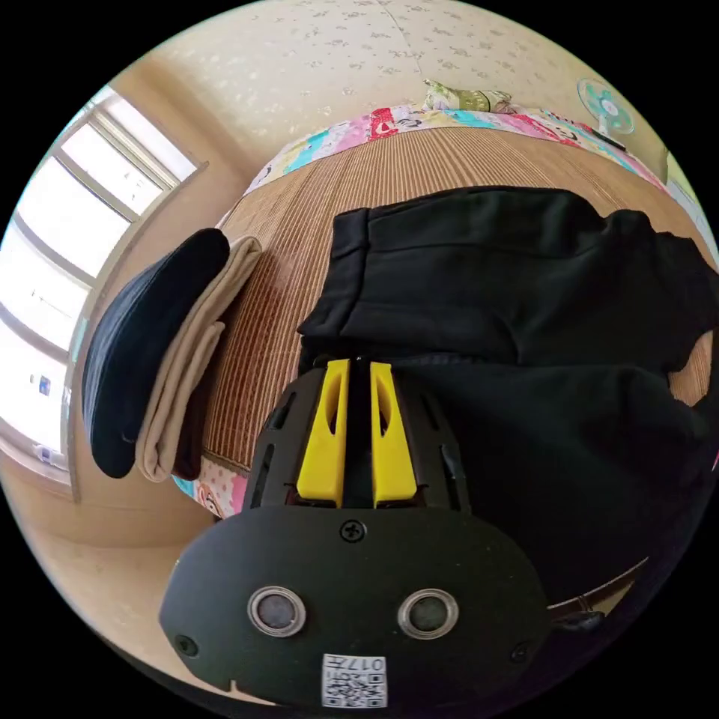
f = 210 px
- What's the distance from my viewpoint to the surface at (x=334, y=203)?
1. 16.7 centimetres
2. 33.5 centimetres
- 2. 33.5 centimetres
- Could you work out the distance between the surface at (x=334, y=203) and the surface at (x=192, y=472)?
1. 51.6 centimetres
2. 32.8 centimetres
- 1. 51.6 centimetres
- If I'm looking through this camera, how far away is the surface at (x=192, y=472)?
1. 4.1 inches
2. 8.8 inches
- 2. 8.8 inches
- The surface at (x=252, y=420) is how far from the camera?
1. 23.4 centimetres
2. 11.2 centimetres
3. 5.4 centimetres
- 1. 23.4 centimetres
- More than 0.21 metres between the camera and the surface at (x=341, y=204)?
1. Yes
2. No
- 1. Yes
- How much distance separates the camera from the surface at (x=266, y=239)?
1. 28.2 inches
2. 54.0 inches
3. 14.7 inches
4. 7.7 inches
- 3. 14.7 inches
